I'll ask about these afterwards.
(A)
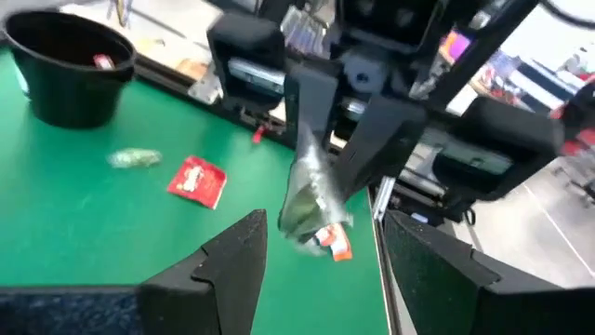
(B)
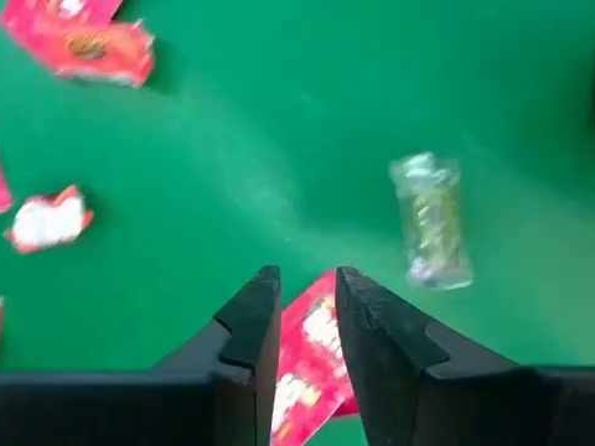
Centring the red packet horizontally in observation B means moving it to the right.
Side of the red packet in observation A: left.
